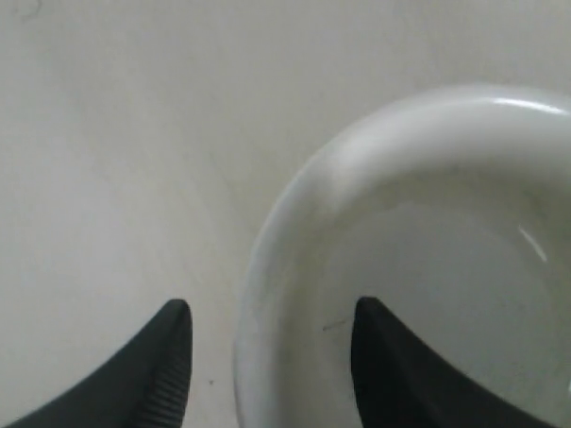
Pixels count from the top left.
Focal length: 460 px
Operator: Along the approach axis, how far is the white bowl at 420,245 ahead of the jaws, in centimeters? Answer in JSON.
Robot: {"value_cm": 4.2}
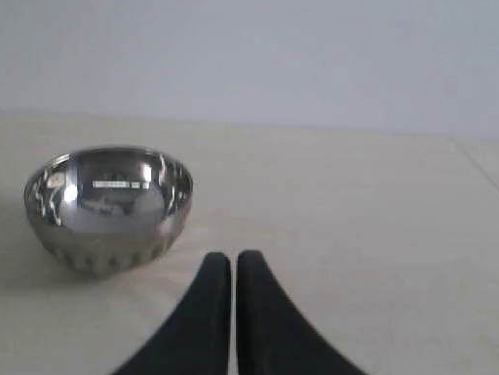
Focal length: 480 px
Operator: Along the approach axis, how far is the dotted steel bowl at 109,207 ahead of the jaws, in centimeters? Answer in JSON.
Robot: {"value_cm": 31.2}
